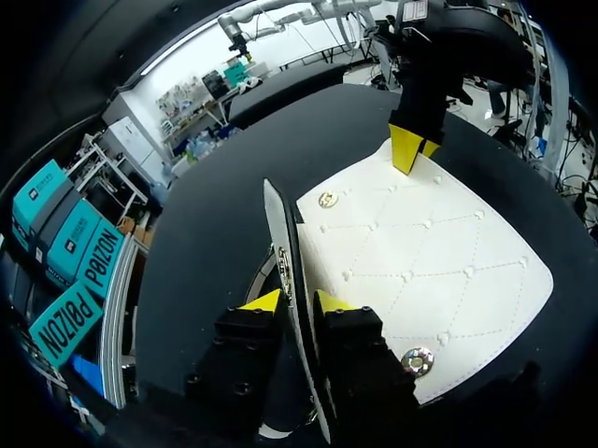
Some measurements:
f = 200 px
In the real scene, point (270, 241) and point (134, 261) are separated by 80.5 cm, point to point.
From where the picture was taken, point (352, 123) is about 32.4 cm away.
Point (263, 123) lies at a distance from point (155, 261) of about 47.8 cm.
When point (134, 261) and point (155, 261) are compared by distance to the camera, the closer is point (155, 261).
